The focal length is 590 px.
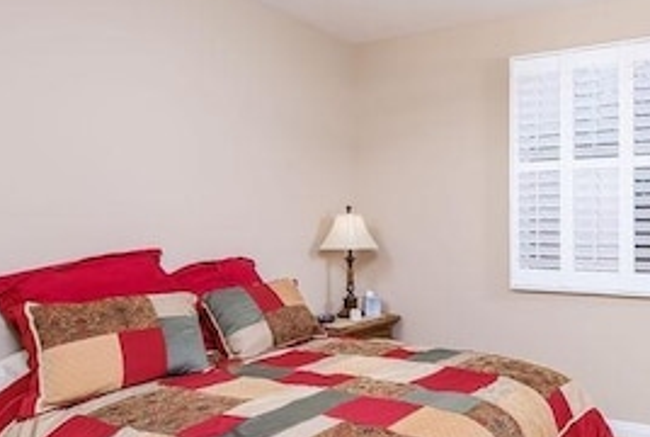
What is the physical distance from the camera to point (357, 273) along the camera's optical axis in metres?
4.40

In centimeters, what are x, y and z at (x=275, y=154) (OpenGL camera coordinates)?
(-24, 40, -393)

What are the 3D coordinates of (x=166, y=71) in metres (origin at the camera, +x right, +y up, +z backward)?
(-0.74, 0.75, -3.41)

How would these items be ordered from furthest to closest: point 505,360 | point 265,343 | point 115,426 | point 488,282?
point 488,282
point 265,343
point 505,360
point 115,426

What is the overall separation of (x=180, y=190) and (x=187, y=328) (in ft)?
3.12

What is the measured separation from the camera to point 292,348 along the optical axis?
306 cm

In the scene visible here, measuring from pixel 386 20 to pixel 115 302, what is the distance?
2.35 m

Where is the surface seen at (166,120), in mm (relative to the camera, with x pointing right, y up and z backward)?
(-738, 500, -3415)

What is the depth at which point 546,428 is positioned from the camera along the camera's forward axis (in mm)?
2055

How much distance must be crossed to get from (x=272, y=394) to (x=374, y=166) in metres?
2.37

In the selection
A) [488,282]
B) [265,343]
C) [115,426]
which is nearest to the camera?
[115,426]

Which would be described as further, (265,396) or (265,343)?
(265,343)

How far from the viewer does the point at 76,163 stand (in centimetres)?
310

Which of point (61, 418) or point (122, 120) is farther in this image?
point (122, 120)

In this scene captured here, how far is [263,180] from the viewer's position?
386 cm

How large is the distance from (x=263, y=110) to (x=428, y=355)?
1907 mm

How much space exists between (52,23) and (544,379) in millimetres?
2631

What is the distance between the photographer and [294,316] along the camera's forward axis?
3209 mm

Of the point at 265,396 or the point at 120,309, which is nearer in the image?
the point at 265,396

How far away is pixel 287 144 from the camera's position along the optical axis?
4.01m

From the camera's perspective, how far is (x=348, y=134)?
443cm

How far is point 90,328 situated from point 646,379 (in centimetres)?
274

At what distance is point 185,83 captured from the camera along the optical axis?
11.4 feet
